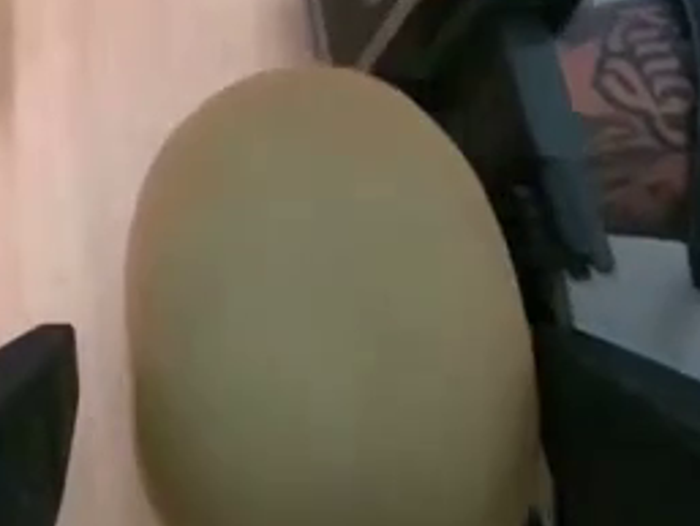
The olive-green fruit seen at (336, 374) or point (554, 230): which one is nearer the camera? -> olive-green fruit seen at (336, 374)
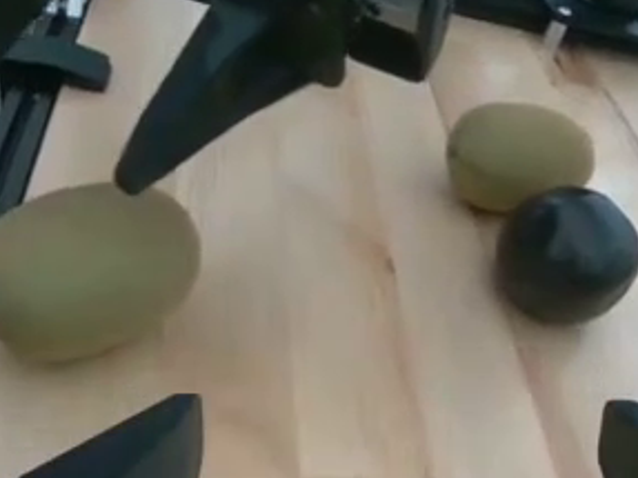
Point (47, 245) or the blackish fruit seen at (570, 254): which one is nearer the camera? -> point (47, 245)
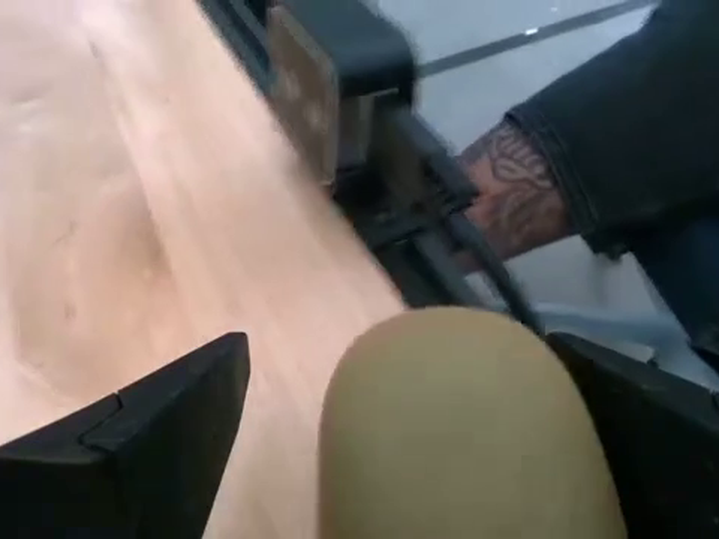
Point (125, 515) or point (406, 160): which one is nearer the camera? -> point (125, 515)
